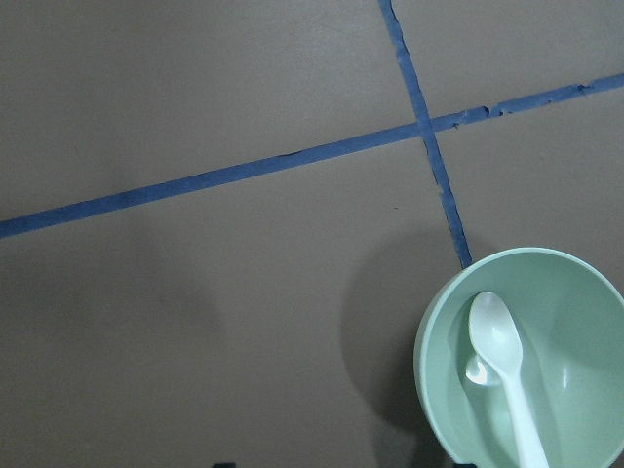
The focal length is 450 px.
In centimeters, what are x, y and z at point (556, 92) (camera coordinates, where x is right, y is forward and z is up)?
(17.8, 33.0, 10.5)

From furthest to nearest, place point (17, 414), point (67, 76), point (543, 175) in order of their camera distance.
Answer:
point (543, 175)
point (67, 76)
point (17, 414)

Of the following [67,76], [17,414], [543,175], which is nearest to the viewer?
[17,414]

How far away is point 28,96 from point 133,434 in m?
0.215

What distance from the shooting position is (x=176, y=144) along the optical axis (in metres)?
0.288

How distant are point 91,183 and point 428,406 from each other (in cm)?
23.4

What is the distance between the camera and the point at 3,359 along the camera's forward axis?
26.2cm

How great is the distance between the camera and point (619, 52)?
1.118 feet

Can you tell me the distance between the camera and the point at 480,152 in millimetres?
317

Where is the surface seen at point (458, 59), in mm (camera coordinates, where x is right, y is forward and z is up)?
(104, 321, 125)

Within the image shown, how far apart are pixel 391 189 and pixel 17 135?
0.237 m

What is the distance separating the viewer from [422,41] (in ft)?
1.046

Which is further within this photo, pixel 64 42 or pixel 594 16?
pixel 594 16

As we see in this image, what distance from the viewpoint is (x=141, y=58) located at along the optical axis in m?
0.290

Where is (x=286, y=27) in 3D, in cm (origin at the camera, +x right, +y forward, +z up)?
(-1.8, 30.5, 14.1)

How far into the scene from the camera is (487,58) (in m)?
0.325

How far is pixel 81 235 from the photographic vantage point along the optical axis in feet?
0.901

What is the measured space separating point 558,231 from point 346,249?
0.153 metres

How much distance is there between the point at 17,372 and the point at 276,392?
0.151m

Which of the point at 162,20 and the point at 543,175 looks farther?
the point at 543,175

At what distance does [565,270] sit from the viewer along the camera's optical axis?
0.872 feet

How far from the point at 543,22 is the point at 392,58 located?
122 mm

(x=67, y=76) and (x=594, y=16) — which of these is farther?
(x=594, y=16)
